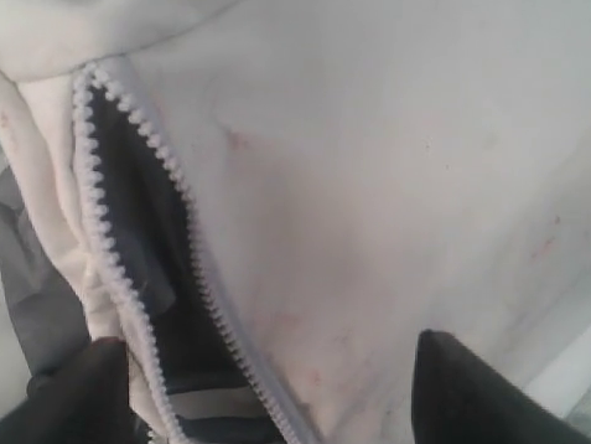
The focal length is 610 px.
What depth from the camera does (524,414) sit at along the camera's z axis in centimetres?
8.8

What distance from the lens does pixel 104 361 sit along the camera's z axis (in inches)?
3.97

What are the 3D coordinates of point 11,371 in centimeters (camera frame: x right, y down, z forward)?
(-11.0, 5.8, 23.5)

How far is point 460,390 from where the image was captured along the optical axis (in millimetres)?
97

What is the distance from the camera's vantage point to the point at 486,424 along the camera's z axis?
8.9 cm

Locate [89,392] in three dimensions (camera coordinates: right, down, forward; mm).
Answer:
(-31, 26, 92)

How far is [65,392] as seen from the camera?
0.090 metres

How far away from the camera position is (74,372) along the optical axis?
0.097 m

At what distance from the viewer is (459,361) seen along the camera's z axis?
0.104 metres

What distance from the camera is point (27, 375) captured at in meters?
0.236

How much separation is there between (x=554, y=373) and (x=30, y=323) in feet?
0.960

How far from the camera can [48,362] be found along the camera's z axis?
22.9 centimetres

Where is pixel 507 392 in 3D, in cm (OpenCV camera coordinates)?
(3.2, 2.6, 9.6)
